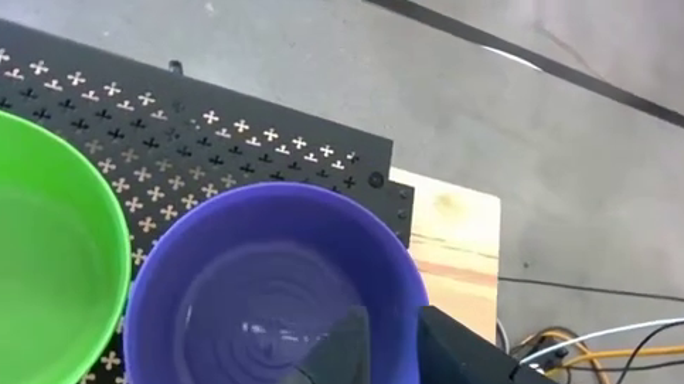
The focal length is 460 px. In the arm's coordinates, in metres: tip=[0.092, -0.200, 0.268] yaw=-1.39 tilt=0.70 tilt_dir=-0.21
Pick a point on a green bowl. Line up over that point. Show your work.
Green bowl: pixel (0, 269)
Going straight down, the gripper lands at: (297, 360)
Offset right in the image ~ -0.130 m
Offset up in the image ~ 0.034 m
Image right, in the arm's axes = (cos(yaw), sin(yaw)) = (cos(-1.39), sin(-1.39)) = (0.180, -0.984)
Image up, in the arm's axes = (-sin(yaw), cos(yaw)) = (0.984, 0.180)
Move = offset right * image right + offset up * image up = -0.130 * (0.180, -0.984) + 0.034 * (0.984, 0.180) = (0.010, 0.134) m
Target = tip + move = (0.092, -0.200) + (0.010, 0.134) = (0.102, -0.066) m
Length of the move = sqrt(0.010**2 + 0.134**2) = 0.134 m
Lined up before the move (within 0.02 m)? 0.134 >= 0.02, so no
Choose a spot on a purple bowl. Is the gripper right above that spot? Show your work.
Purple bowl: pixel (262, 306)
Going straight down, the gripper lands at: (297, 360)
Offset right in the image ~ -0.019 m
Offset up in the image ~ 0.025 m
Image right, in the arm's axes = (cos(yaw), sin(yaw)) = (cos(-1.39), sin(-1.39)) = (0.180, -0.984)
Image up, in the arm's axes = (-sin(yaw), cos(yaw)) = (0.984, 0.180)
Move = offset right * image right + offset up * image up = -0.019 * (0.180, -0.984) + 0.025 * (0.984, 0.180) = (0.021, 0.023) m
Target = tip + move = (0.092, -0.200) + (0.021, 0.023) = (0.113, -0.177) m
Length of the move = sqrt(0.021**2 + 0.023**2) = 0.031 m
Lined up (within 0.02 m)? 0.031 >= 0.02, so no
